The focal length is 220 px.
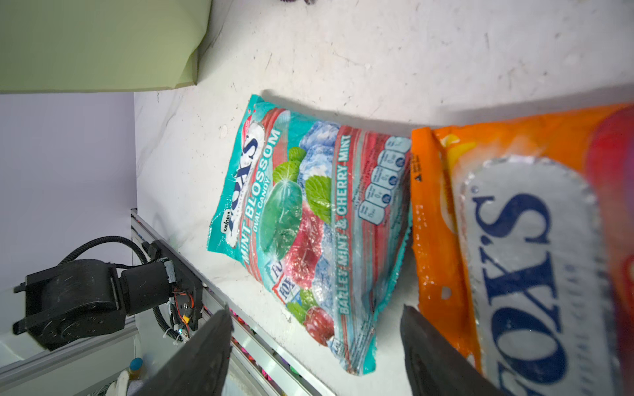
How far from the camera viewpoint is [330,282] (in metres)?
0.120

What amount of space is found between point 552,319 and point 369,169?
0.252ft

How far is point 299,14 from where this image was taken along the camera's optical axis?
16.3 cm

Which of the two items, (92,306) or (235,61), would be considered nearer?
(235,61)

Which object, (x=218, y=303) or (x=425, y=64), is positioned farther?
(x=218, y=303)

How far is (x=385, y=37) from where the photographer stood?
0.406 feet

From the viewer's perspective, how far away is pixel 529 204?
6.9 centimetres

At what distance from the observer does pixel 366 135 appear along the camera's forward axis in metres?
0.116

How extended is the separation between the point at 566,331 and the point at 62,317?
408 mm

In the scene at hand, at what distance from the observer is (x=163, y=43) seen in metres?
0.204

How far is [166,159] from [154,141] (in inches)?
2.93

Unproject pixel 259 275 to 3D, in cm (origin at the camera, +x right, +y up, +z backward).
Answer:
(-3.9, -5.7, -16.1)

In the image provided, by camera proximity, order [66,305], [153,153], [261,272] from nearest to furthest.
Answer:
[261,272] → [66,305] → [153,153]

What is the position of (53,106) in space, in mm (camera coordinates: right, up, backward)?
(-525, 160, -448)

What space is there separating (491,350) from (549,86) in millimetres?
96

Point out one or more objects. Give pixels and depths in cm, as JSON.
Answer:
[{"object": "paper bag", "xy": [99, 45], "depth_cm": 17.1}, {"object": "white marble counter", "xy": [377, 51], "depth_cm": 12.8}]

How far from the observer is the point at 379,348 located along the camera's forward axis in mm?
137

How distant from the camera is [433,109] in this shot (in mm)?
110
